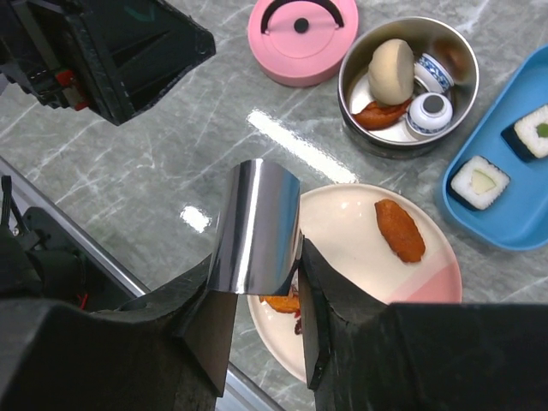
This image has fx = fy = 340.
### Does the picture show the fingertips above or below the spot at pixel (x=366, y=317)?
In the picture, the fingertips are above the spot at pixel (x=366, y=317).

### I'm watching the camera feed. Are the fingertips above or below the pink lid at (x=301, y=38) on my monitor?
In the image, the fingertips are below the pink lid at (x=301, y=38).

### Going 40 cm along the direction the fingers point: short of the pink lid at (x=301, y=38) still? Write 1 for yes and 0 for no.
0

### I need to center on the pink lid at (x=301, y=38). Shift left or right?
The pink lid at (x=301, y=38)? right.

